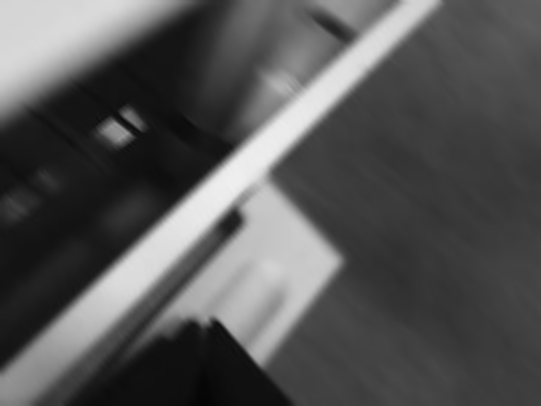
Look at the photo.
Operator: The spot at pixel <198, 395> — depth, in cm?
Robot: 11
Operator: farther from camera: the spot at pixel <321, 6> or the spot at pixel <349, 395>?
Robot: spot at pixel <349, 395>
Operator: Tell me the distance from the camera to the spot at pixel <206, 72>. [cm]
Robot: 24
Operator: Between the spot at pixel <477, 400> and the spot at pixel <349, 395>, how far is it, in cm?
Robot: 6
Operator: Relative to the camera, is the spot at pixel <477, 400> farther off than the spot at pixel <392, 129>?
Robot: no
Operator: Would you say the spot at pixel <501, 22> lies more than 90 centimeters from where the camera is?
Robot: no
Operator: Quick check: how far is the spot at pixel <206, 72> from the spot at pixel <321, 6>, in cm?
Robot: 5
